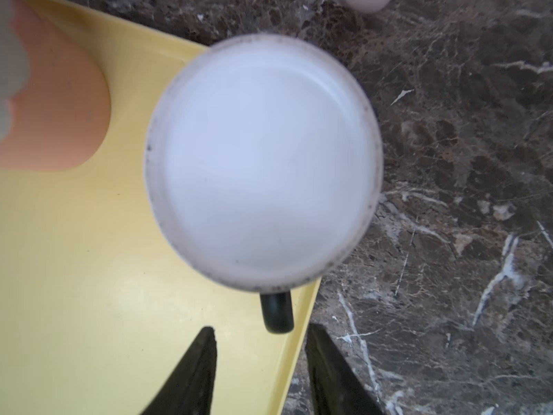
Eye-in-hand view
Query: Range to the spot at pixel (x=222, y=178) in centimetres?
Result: 6.5cm
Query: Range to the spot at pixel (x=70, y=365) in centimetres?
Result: 16.9cm
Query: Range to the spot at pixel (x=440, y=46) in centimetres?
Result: 17.0cm
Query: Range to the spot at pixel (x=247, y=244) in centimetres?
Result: 6.8cm
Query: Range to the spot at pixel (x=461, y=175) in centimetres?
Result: 17.8cm
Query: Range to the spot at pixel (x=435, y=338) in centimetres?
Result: 18.7cm
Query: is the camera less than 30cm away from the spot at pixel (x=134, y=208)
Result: Yes
